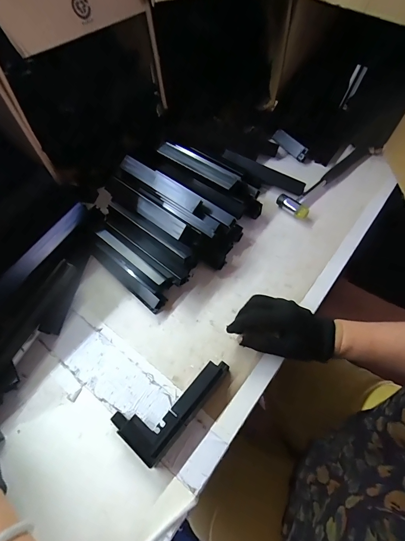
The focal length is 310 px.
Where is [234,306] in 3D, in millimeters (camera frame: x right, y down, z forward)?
(50, 56, 480)

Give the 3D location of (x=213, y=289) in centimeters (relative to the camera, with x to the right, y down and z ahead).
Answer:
(1.9, 3.0, 49.8)

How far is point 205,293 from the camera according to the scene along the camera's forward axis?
49.4cm

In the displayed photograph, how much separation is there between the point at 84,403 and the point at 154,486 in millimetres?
139

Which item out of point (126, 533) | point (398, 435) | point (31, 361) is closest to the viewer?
point (398, 435)

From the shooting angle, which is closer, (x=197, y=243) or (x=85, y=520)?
(x=85, y=520)

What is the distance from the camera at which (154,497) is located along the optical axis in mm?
361

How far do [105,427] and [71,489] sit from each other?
0.237 feet

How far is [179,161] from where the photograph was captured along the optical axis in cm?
54.4

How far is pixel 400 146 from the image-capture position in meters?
0.571

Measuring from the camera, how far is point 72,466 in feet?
1.246

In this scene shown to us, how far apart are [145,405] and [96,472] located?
0.092 meters

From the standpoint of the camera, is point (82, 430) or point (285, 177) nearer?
point (82, 430)

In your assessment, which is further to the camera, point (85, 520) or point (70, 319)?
point (70, 319)

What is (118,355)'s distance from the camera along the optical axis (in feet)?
1.484

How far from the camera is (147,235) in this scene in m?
0.480

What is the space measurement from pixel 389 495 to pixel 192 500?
220 millimetres

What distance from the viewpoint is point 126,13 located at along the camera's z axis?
19.90 inches

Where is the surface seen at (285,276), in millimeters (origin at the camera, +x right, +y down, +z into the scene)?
(137, 10, 506)

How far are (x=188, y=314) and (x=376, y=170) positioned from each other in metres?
0.476

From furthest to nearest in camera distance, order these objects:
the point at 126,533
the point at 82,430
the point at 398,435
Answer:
the point at 82,430
the point at 126,533
the point at 398,435

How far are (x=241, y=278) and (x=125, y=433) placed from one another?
27.7 cm

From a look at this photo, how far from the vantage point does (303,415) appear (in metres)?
0.552
